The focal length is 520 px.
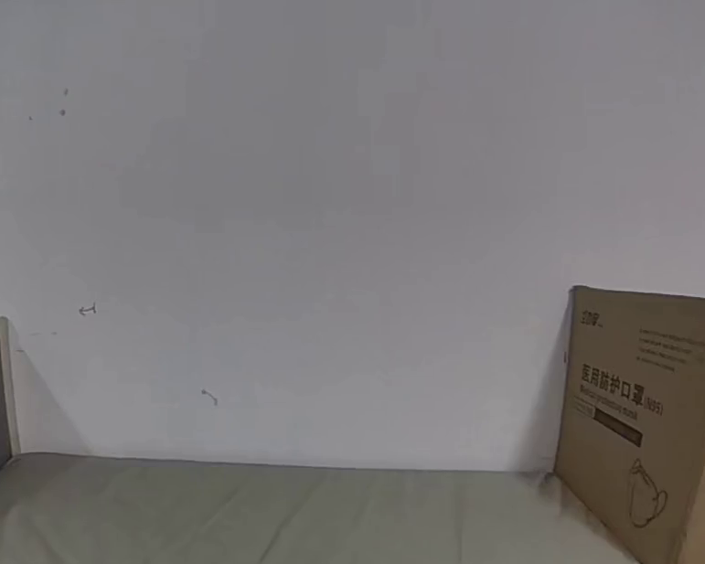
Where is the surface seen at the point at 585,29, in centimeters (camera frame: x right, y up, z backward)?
(64.6, 73.9, -129.8)

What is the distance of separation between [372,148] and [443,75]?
0.905ft

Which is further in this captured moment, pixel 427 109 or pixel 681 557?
pixel 427 109

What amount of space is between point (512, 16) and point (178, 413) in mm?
1390

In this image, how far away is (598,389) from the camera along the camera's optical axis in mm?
1113

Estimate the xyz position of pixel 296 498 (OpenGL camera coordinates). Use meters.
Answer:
(-0.117, -0.457, -1.030)

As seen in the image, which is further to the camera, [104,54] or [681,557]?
[104,54]

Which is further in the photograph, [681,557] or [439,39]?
[439,39]

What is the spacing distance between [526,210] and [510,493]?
701 mm

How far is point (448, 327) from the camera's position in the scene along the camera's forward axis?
4.245 feet

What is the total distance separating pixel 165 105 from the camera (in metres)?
1.273

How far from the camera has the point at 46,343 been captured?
49.49 inches

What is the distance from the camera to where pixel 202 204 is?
127.6 cm

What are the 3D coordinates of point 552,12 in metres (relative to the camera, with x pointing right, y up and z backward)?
(0.551, 0.777, -1.297)

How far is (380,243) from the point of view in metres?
1.289

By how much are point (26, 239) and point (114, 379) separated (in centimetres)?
47.2

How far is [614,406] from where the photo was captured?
3.366ft

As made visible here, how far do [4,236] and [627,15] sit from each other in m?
1.867

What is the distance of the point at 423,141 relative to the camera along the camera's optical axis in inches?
50.87

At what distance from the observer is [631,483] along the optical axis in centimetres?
89.9

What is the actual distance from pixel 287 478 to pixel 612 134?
48.83 inches
